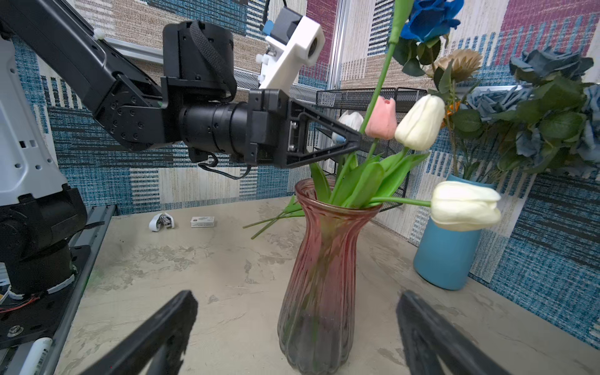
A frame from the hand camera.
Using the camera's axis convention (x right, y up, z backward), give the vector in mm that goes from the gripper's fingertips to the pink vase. (23, -104, -154)
